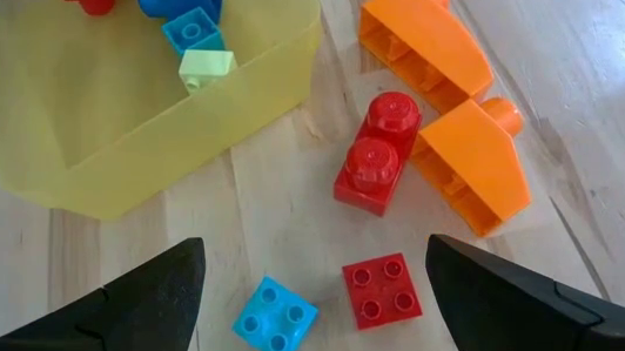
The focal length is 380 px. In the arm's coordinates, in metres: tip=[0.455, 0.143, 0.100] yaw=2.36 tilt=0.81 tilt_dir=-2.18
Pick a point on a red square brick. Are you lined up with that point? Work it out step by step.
Red square brick: at (382, 291)
Where the gripper would land if it went straight down: (343, 309)
Error right in the image ≈ 0.020 m
Error up in the image ≈ 0.006 m
Image right, in the arm's axes = (cos(yaw), sin(yaw)) = (cos(2.36), sin(2.36)) = (-0.710, 0.704)
Image up, in the arm's axes = (-sin(yaw), cos(yaw)) = (-0.704, -0.710)
Move = error right × image right + error up × image up = 0.020 × (-0.710, 0.704) + 0.006 × (-0.704, -0.710) = (-0.018, 0.010) m
Target = tip + move = (0.455, 0.143) + (-0.018, 0.010) = (0.437, 0.153) m
Distance to move = √((-0.018)² + 0.010²) = 0.021 m
Lined up (within 0.02 m)? 0.021 ≥ 0.02, so no
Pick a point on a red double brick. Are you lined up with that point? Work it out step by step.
Red double brick: at (375, 154)
Where the gripper would land if it went straight down: (343, 309)
Error right in the image ≈ 0.021 m
Error up in the image ≈ 0.072 m
Image right, in the arm's axes = (cos(yaw), sin(yaw)) = (cos(2.36), sin(2.36)) = (-0.710, 0.704)
Image up, in the arm's axes = (-sin(yaw), cos(yaw)) = (-0.704, -0.710)
Move = error right × image right + error up × image up = 0.021 × (-0.710, 0.704) + 0.072 × (-0.704, -0.710) = (-0.066, -0.036) m
Target = tip + move = (0.455, 0.143) + (-0.066, -0.036) = (0.389, 0.107) m
Distance to move = √((-0.066)² + (-0.036)²) = 0.075 m
Lined up (within 0.02 m)? 0.075 ≥ 0.02, so no
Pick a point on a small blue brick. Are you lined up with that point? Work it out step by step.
Small blue brick: at (275, 321)
Where the gripper would land if it went straight down: (343, 309)
Error right in the image ≈ -0.032 m
Error up in the image ≈ -0.008 m
Image right, in the arm's axes = (cos(yaw), sin(yaw)) = (cos(2.36), sin(2.36)) = (-0.710, 0.704)
Image up, in the arm's axes = (-sin(yaw), cos(yaw)) = (-0.704, -0.710)
Move = error right × image right + error up × image up = -0.032 × (-0.710, 0.704) + (-0.008) × (-0.704, -0.710) = (0.028, -0.017) m
Target = tip + move = (0.455, 0.143) + (0.028, -0.017) = (0.483, 0.126) m
Distance to move = √(0.028² + (-0.017)²) = 0.033 m
Lined up (within 0.02 m)? 0.033 ≥ 0.02, so no
